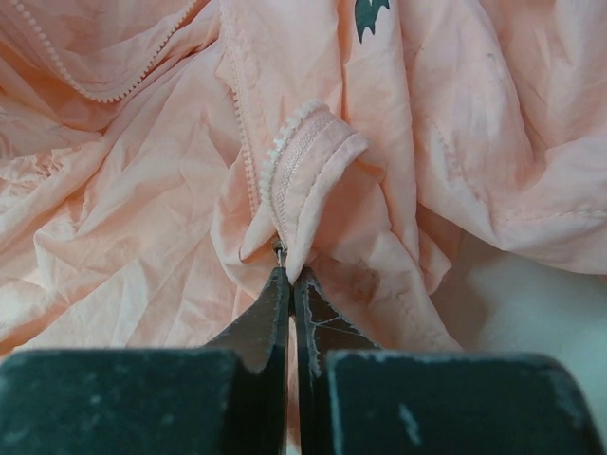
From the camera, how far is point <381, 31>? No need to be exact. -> 13 centimeters.
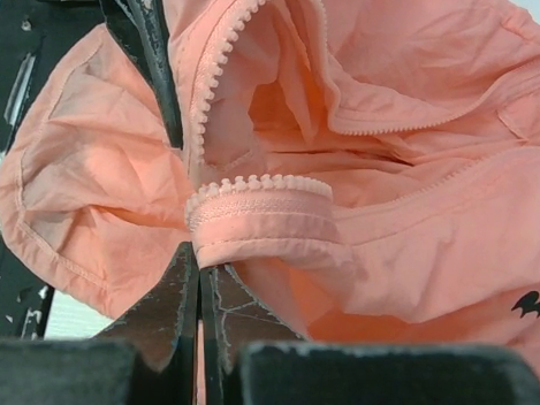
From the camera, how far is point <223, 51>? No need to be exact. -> 14 centimeters.
